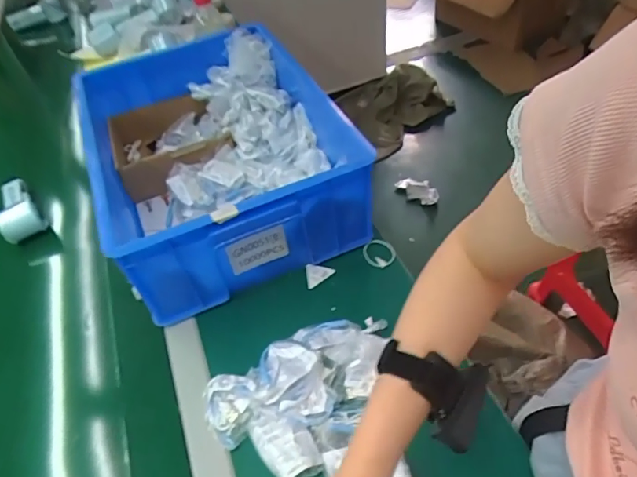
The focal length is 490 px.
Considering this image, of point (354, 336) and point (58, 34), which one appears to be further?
point (58, 34)

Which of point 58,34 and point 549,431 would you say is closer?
point 549,431

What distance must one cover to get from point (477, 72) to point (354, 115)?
799mm

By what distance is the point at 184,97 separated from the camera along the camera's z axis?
34.63 inches

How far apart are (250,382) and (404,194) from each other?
4.503 ft

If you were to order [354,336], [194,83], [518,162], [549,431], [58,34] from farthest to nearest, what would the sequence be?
[58,34], [194,83], [354,336], [549,431], [518,162]

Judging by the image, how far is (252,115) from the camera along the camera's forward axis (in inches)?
30.96

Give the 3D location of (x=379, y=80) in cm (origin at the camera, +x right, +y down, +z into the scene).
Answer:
(29.6, -76.6, 234.9)

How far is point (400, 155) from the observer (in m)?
1.99

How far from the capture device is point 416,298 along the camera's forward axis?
15.71 inches

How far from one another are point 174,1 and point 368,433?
3.288 feet

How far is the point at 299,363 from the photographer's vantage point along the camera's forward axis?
0.58m

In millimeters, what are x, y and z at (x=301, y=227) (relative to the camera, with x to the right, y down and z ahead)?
(-23, -14, 647)

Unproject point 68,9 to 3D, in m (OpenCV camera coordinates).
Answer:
(-0.640, -0.589, 1.244)

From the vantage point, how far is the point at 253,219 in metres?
0.57

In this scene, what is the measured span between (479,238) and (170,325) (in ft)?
1.45

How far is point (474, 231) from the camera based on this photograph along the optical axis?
0.37 metres

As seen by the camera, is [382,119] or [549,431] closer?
[549,431]

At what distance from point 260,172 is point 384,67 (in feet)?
6.12

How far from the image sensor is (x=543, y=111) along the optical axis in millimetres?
268

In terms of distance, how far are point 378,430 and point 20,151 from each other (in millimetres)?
1745

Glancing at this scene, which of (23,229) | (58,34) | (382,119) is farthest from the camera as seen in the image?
(382,119)

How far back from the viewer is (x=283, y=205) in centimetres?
57.8
